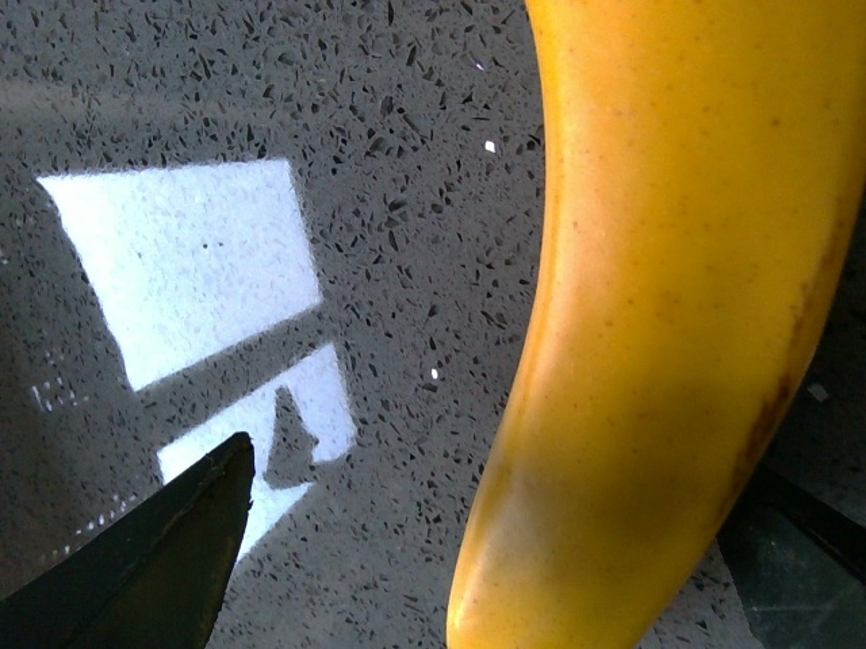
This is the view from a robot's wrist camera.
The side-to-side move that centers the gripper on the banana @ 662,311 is 2 cm to the right.
